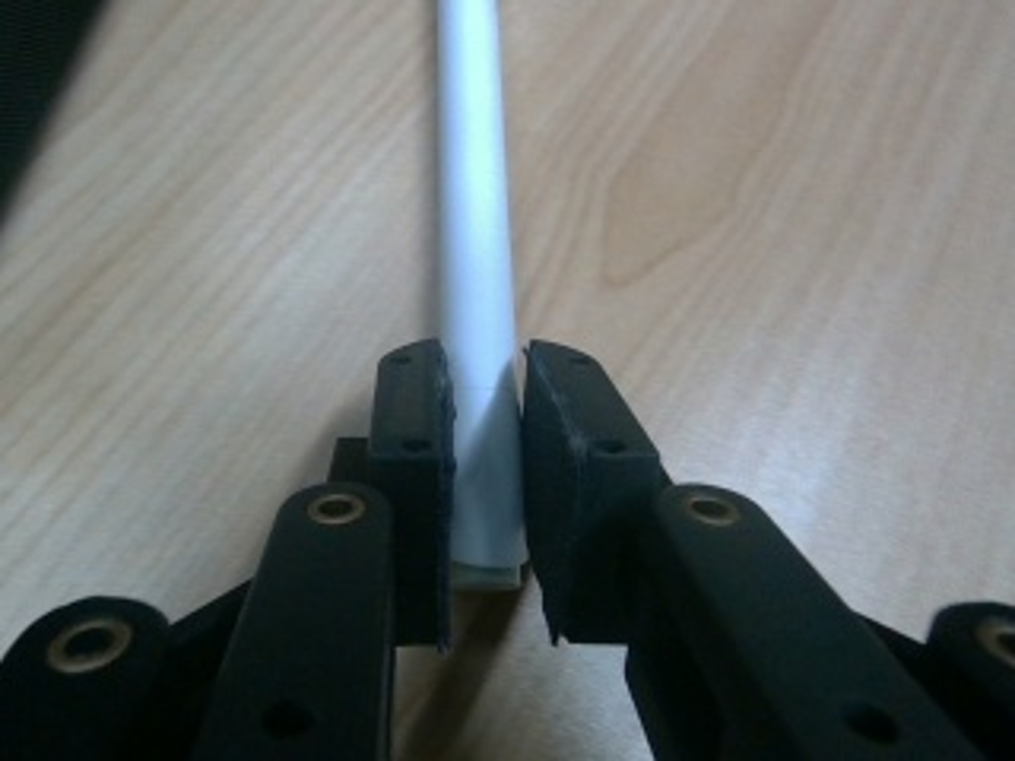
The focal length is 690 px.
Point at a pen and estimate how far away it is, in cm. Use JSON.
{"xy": [477, 271], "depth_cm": 10.4}
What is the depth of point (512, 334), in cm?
10.2
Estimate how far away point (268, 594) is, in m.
0.06
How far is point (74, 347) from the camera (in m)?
0.12
